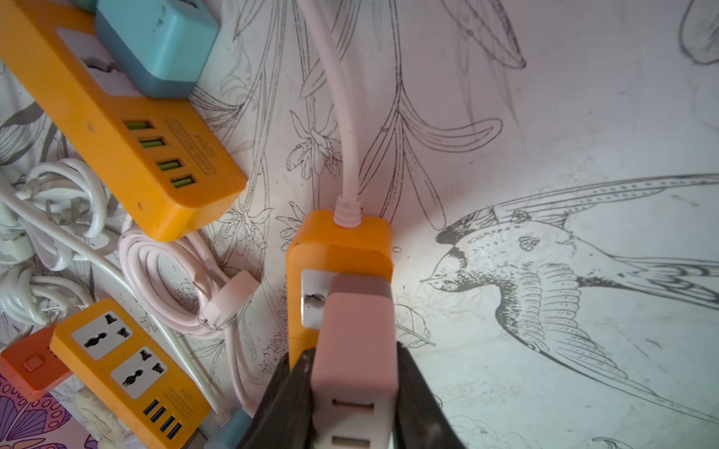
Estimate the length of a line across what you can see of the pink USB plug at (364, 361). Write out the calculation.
True size: about 2.4 cm
Edges: (314, 361), (397, 361)
Size in pixels = 397 - 314 = 83 px
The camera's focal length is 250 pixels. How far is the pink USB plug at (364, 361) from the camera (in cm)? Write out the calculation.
Depth = focal length * true size / size in pixels = 250 * 2.4 / 83 = 7.2 cm
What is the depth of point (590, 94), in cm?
9.2
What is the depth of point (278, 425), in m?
0.062
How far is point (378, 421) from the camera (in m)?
0.073
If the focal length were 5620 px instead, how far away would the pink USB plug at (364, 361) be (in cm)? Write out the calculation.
Depth = focal length * true size / size in pixels = 5620 * 2.4 / 83 = 162.5 cm
